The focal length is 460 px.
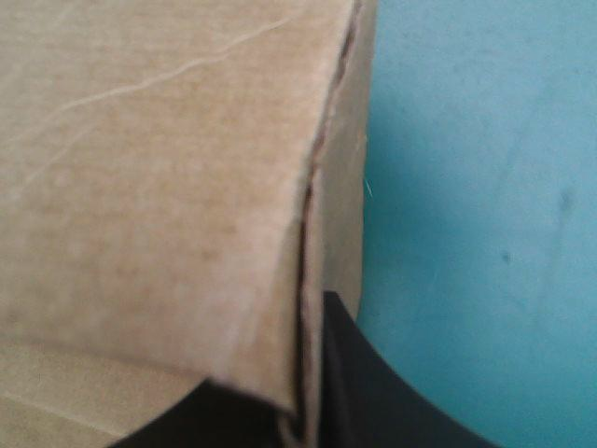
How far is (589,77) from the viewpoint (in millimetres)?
219

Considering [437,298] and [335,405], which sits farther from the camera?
[437,298]

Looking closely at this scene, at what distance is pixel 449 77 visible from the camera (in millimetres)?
234

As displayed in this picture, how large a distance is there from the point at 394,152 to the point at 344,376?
18.0cm

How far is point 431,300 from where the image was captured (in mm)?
246

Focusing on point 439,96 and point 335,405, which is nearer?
point 335,405

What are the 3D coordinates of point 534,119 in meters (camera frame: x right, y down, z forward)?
(0.115, -0.040, 0.226)

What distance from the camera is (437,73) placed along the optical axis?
23.6 cm

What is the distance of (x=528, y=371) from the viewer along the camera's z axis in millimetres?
236

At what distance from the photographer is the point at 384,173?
0.246 metres

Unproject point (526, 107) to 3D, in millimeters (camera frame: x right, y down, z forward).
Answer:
(112, -46, 227)

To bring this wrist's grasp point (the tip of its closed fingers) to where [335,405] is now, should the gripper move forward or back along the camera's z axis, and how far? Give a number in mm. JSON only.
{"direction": "back", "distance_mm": 52}

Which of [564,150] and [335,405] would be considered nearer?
[335,405]

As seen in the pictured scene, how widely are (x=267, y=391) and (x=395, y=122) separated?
0.630ft

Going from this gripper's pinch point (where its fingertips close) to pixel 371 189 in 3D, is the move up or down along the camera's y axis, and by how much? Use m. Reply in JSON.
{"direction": "up", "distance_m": 0.039}

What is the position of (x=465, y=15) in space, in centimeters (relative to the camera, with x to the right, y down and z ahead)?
(8.3, -9.2, 23.0)

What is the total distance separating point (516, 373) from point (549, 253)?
6.4 cm

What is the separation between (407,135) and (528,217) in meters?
0.072

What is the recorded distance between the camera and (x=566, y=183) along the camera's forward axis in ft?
0.738

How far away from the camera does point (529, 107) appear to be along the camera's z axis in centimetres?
22.6

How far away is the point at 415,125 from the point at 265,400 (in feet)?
0.639

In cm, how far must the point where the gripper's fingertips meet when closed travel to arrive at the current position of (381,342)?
14.7

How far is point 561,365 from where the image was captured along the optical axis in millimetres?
232

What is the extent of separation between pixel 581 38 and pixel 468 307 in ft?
0.462

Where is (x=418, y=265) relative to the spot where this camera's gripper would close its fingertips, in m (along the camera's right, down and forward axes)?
(0.063, 0.002, 0.123)
